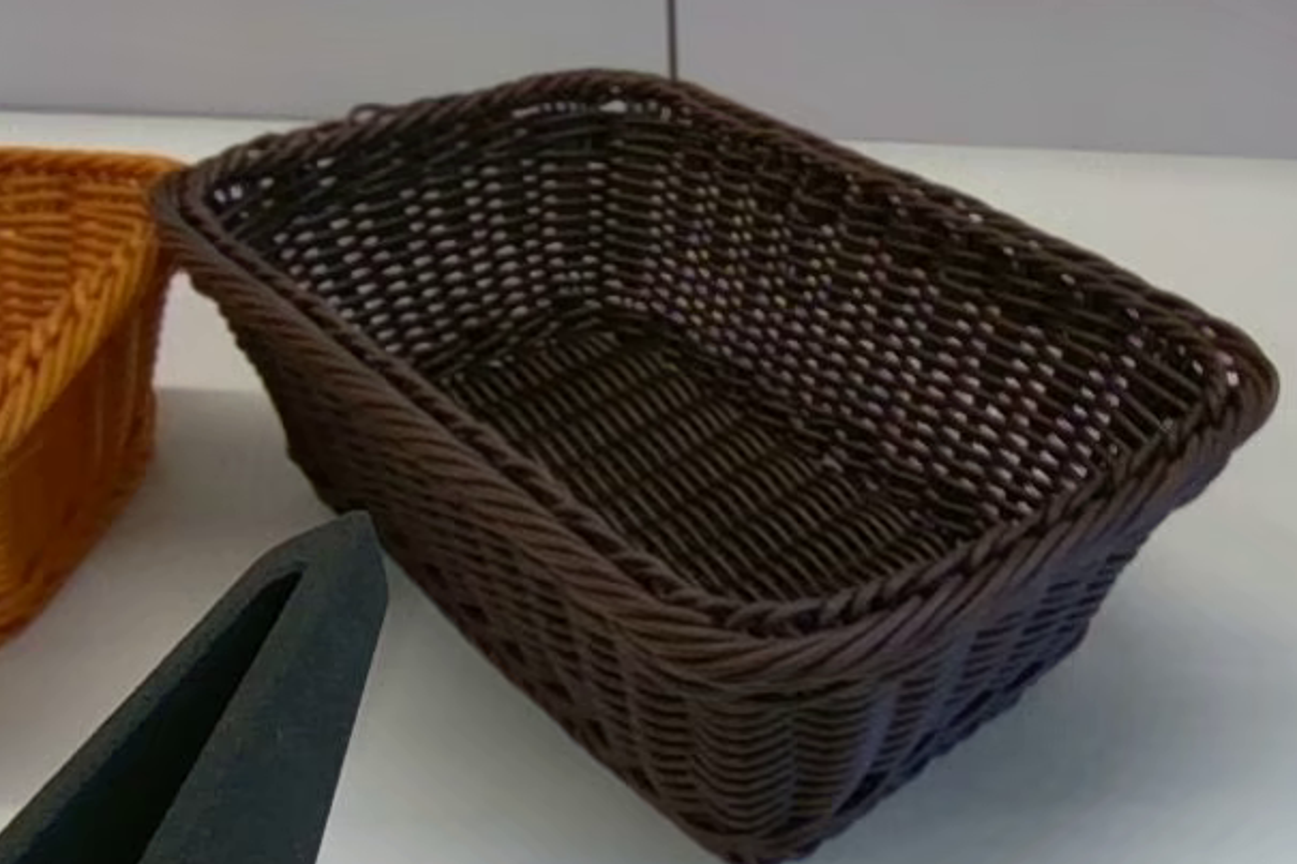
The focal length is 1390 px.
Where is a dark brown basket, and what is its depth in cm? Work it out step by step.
Location: (712, 451)
Edge pixels: (449, 620), (846, 148)
Span in the image = sqrt((846 - 449)^2 + (620 - 148)^2) = 617 px
Physical span ≈ 18.6 cm
Depth = focal length * physical span / span in the image = 1390 * 18.6 / 617 = 41.9 cm
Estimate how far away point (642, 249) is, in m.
0.49
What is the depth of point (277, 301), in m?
0.34
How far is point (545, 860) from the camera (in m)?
0.33
